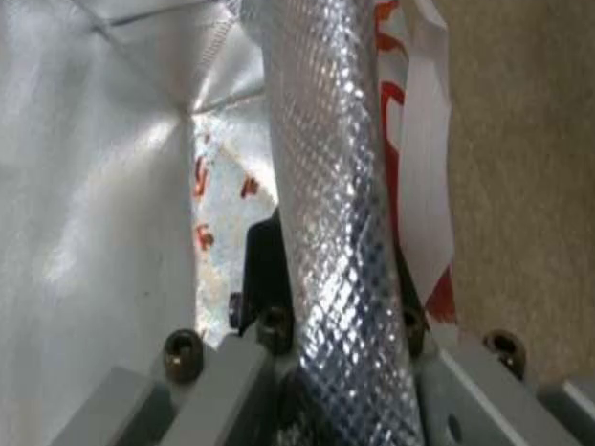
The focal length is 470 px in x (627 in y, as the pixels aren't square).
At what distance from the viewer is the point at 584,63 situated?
554mm

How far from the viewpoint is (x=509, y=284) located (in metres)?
0.482

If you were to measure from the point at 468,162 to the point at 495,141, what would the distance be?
38mm

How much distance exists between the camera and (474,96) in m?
0.551

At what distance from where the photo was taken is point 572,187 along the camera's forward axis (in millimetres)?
505

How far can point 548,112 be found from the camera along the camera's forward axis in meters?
0.536

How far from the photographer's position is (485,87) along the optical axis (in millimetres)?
554

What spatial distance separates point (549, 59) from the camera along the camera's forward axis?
559 millimetres

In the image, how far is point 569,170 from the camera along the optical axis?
51.2 centimetres

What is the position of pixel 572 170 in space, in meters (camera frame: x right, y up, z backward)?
(0.295, 0.042, -0.511)

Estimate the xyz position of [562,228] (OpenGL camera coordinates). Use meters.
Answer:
(0.274, -0.004, -0.493)

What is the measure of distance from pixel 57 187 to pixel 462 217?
0.402 metres

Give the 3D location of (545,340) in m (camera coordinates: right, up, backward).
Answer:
(0.237, -0.084, -0.459)

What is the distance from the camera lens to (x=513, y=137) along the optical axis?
53.0cm

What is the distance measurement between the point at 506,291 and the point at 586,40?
0.268 meters

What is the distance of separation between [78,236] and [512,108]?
0.478 m

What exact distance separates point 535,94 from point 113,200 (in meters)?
0.482
